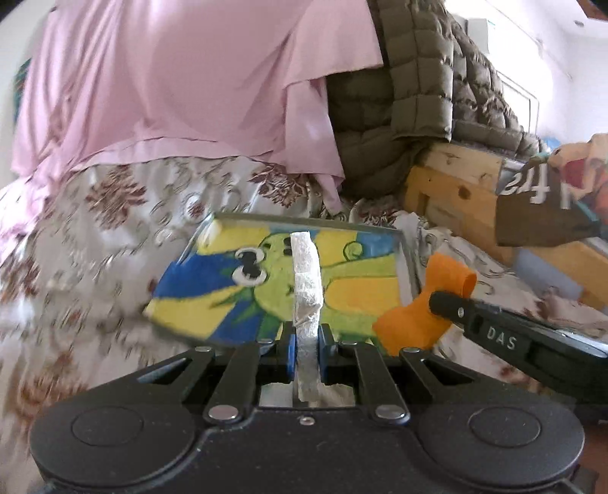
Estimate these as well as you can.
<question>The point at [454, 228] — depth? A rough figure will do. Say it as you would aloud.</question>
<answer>fifty-one centimetres</answer>
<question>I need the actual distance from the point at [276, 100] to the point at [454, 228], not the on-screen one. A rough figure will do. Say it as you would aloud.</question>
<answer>sixty-three centimetres</answer>
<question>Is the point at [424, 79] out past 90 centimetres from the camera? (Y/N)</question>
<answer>N</answer>
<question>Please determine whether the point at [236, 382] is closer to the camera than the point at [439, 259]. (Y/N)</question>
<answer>Y</answer>
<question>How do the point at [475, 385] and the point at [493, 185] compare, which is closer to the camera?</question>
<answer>the point at [475, 385]</answer>
